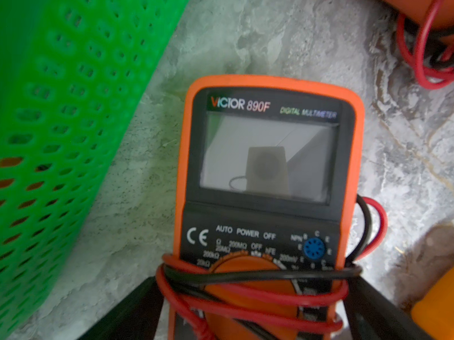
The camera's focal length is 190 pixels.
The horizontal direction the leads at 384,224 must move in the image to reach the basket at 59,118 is left.
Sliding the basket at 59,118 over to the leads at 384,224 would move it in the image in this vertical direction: down.
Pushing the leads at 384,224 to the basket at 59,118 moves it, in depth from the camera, closer
